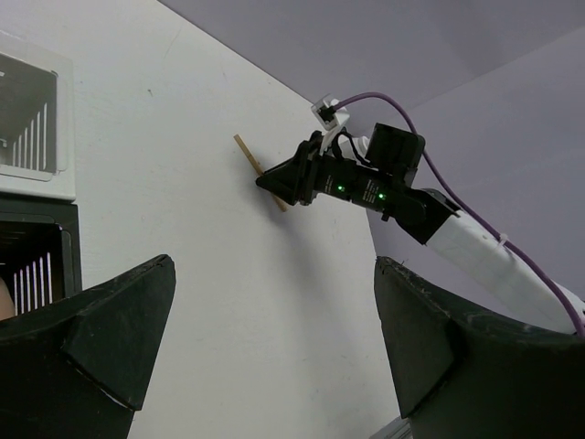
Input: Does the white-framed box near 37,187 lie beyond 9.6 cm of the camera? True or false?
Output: True
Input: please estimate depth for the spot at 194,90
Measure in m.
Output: Roughly 0.534 m.
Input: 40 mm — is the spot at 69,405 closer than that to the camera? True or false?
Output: False
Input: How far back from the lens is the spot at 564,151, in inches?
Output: Close to 28.2 in.
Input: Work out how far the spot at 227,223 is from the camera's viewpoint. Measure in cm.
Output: The depth is 51.0 cm.
